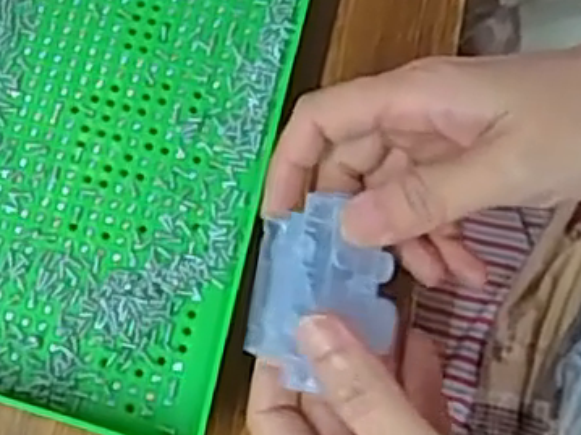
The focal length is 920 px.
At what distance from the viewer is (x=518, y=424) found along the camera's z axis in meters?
0.48

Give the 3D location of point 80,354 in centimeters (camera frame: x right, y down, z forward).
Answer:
(-8.2, 5.4, 36.0)

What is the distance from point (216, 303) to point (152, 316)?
2.6 cm

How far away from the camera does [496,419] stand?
0.47 m

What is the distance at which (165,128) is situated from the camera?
386mm

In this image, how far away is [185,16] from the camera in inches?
15.64

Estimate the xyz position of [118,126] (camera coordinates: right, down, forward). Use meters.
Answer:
(-0.072, -0.038, 0.382)

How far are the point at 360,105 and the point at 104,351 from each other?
0.14 metres

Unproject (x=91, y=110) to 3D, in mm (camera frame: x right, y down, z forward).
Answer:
(-83, -45, 381)

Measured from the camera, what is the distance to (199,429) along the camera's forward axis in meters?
0.36

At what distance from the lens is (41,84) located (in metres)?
0.38

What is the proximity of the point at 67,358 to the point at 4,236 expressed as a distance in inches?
2.17

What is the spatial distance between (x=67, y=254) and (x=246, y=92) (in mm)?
102

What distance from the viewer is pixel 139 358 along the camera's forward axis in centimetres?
36.4

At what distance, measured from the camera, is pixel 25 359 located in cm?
35.6

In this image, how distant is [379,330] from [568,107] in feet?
0.32

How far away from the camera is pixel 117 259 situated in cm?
37.0
